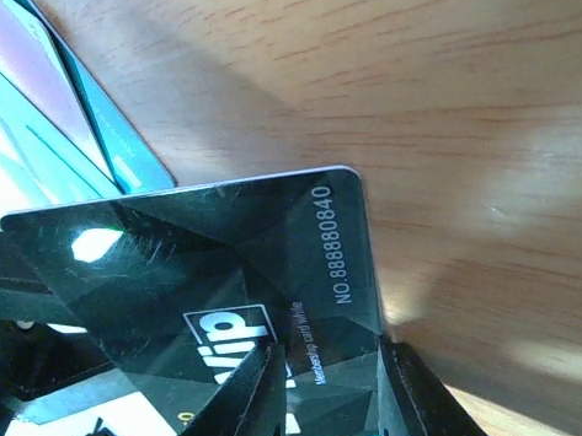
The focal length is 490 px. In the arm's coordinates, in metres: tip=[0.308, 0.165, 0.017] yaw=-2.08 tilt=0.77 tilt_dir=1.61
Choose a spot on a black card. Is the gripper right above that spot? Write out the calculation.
Black card: at (179, 278)
Where the gripper would land: (342, 356)
Offset right in the image ≈ -0.026 m
Offset up in the image ≈ 0.021 m
Image right, in the arm's axes = (cos(yaw), sin(yaw)) = (cos(-2.08), sin(-2.08)) = (-0.487, -0.873)
Image up, in the arm's axes = (-sin(yaw), cos(yaw)) = (0.873, -0.487)
Move = offset right × image right + offset up × image up = -0.026 × (-0.487, -0.873) + 0.021 × (0.873, -0.487) = (0.031, 0.012) m
New position = tip + move = (0.308, 0.165) + (0.031, 0.012) = (0.339, 0.177) m
Length of the move = √(0.031² + 0.012²) = 0.033 m
Lined up (within 0.02 m)? 0.033 ≥ 0.02, so no
